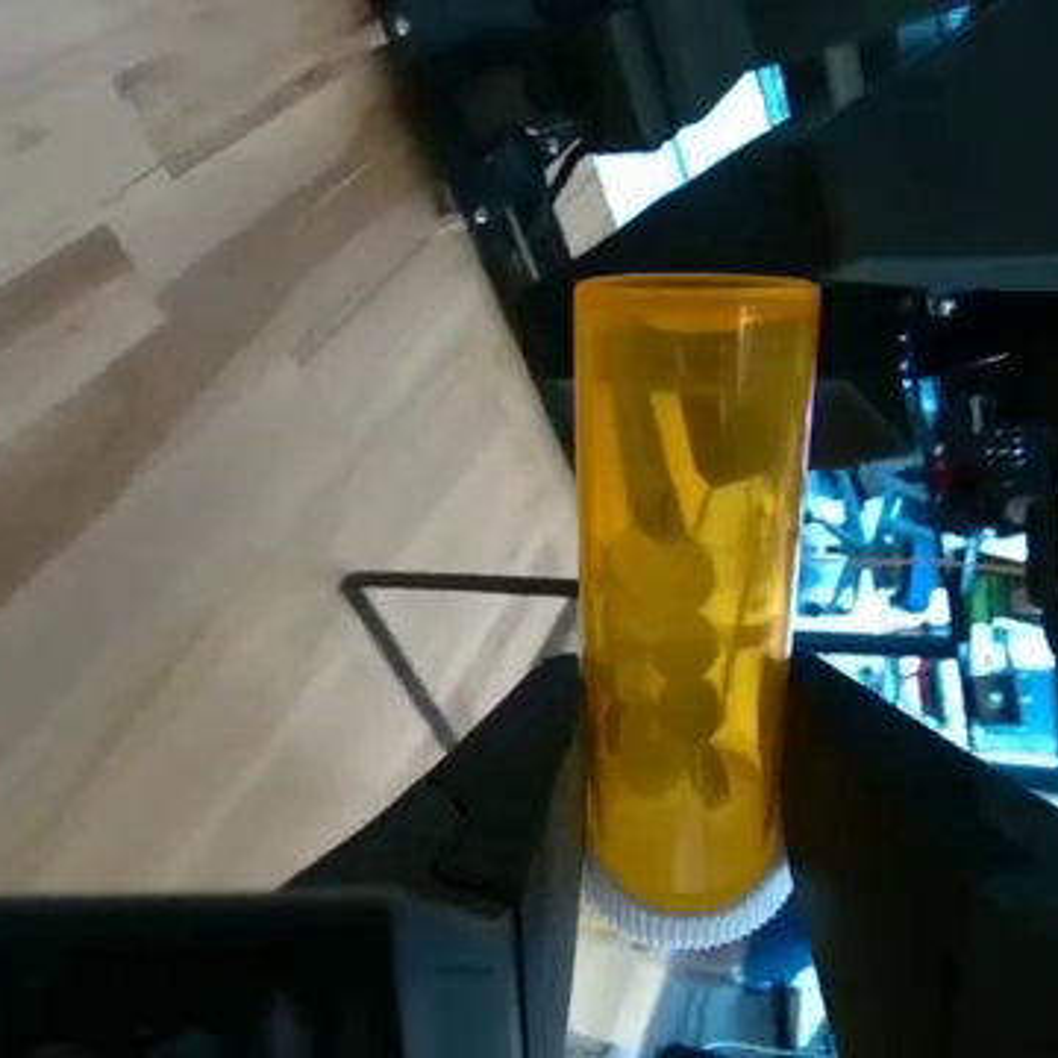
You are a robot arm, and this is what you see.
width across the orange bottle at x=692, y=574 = 2.1 cm
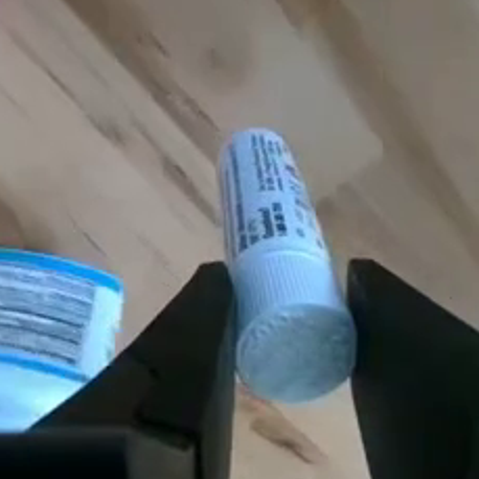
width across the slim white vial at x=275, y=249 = 1.6 cm
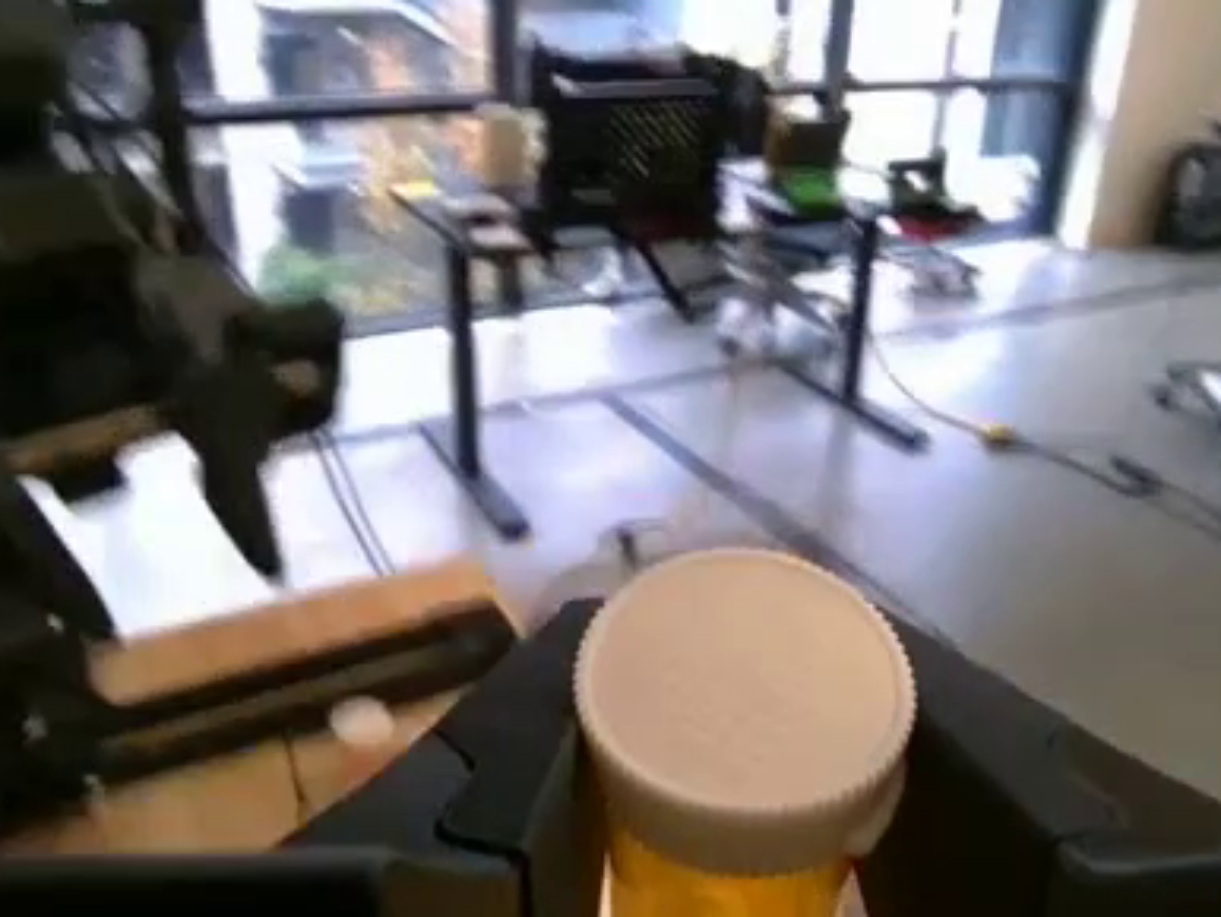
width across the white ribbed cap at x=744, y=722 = 2.5 cm
